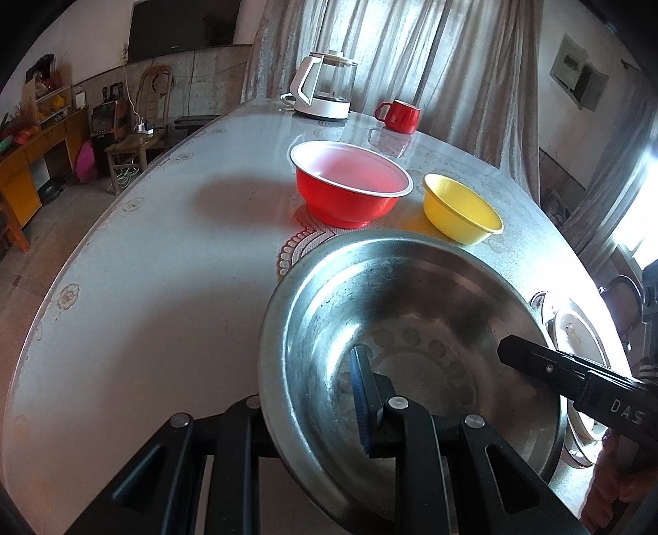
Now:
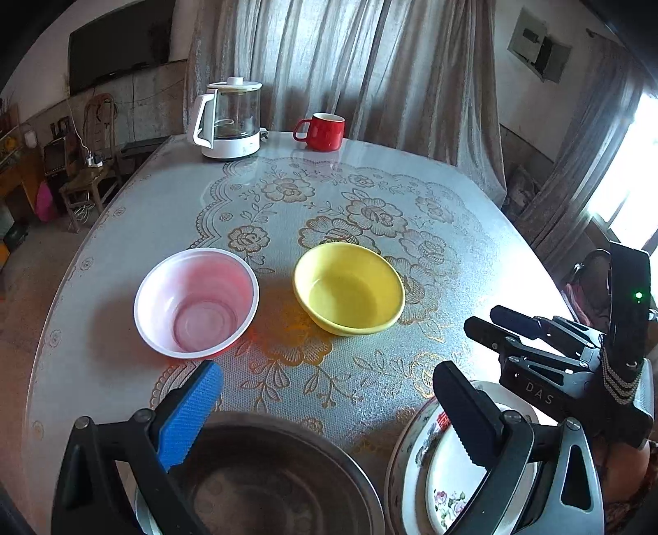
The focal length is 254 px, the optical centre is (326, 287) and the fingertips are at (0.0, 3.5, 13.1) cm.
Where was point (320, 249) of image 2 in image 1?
[437, 176]
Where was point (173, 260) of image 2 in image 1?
[322, 145]
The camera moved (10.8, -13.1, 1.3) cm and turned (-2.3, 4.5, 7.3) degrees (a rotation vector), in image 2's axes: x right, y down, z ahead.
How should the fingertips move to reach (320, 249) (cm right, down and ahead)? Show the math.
Same point in image 1: (437, 176)
Lens distortion: too large to triangulate
Estimated depth ≈ 27.8 cm
Right of the camera = (x - centre x) · depth / focal length = (320 - 326) · 27.8 / 254 = -0.7 cm
Down from the camera = (y - centre y) · depth / focal length = (249 - 287) · 27.8 / 254 = -4.2 cm
From the fingertips = (right, down, depth) - fingertips = (-0.7, -4.2, 27.8) - (0.0, 3.5, 13.1) = (-0.7, -7.7, 14.7) cm
Would closing now pinch that exact spot? no
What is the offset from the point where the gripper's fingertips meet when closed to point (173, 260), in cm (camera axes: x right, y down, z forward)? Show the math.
Same point in image 1: (322, 145)
Lens distortion: too large to triangulate
Estimated depth ≈ 21.5 cm
Right of the camera ≈ -15.1 cm
Down from the camera ≈ -2.7 cm
From the fingertips = (right, down, depth) - fingertips = (-15.1, -2.7, 21.5) - (0.0, 3.5, 13.1) = (-15.1, -6.2, 8.4) cm
Would closing now pinch that exact spot? no
